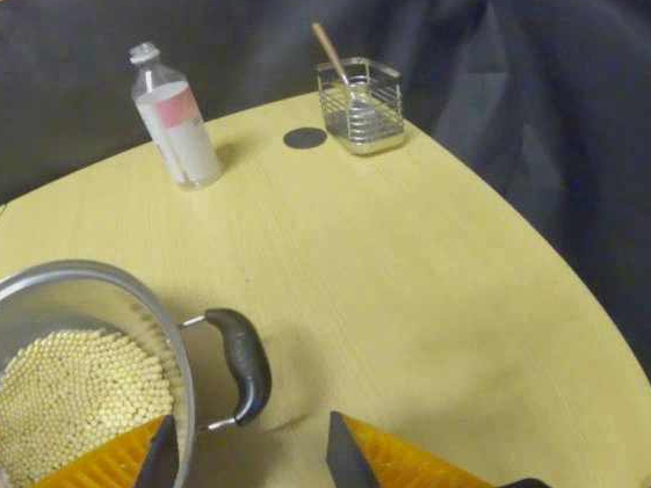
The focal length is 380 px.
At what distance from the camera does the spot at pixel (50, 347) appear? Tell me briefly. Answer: Somewhere near 25.5 cm.
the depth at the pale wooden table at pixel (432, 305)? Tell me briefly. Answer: 27.3 cm.
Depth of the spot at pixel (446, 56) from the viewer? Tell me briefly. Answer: It's about 58.5 cm away.
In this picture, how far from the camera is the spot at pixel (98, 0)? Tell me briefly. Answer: 31.3 cm.
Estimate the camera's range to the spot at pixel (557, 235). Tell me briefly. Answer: About 79.5 cm.
